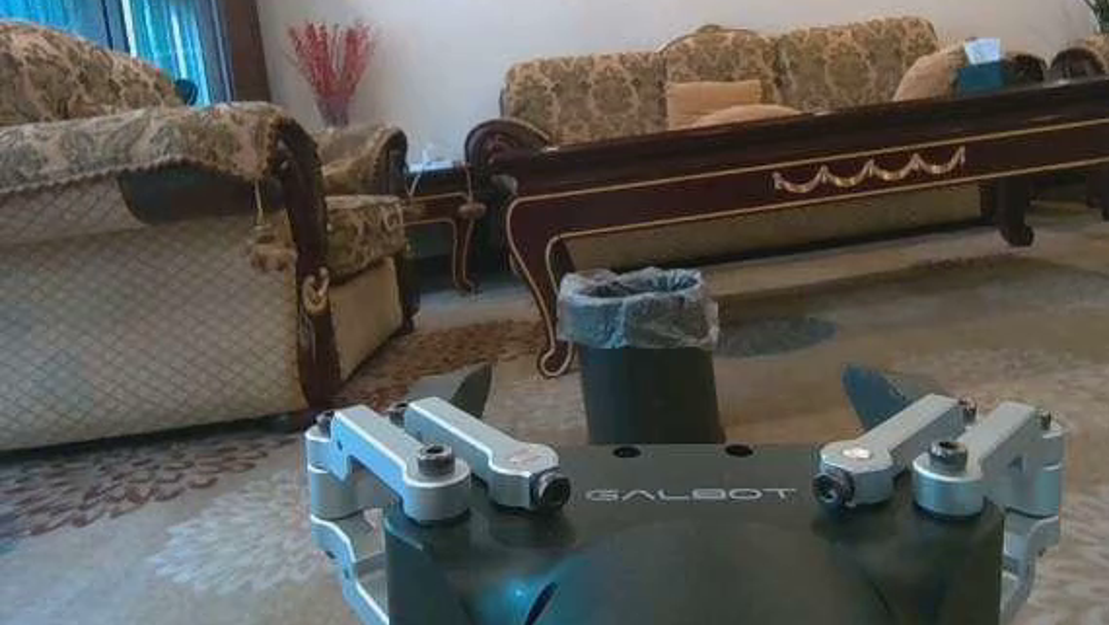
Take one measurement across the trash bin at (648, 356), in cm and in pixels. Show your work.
Physical span ≈ 20.3 cm
Edges: (580, 360), (710, 354)
Span in pixels = √((710 − 580)² + (360 − 354)²) = 130 px
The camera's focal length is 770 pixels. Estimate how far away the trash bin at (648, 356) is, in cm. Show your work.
Distance from the camera = focal length × physical span / span in pixels = 770 × 20.3 / 130 = 120.2 cm
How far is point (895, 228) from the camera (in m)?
3.005
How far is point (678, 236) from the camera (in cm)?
288.5
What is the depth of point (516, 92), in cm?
353.8
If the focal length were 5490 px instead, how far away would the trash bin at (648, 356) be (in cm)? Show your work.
Distance from the camera = focal length × physical span / span in pixels = 5490 × 20.3 / 130 = 857.3 cm
